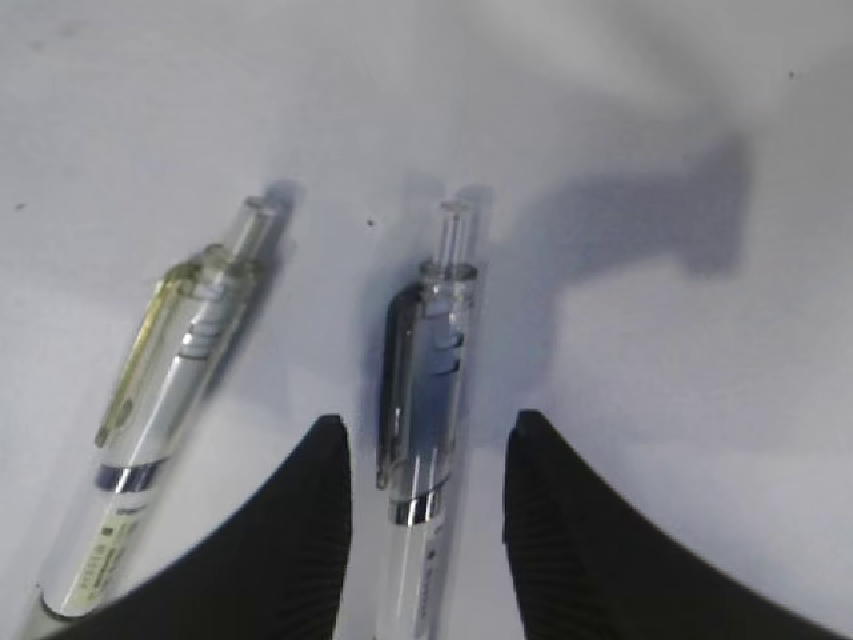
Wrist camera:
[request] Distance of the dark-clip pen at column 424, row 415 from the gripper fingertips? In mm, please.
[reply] 3 millimeters
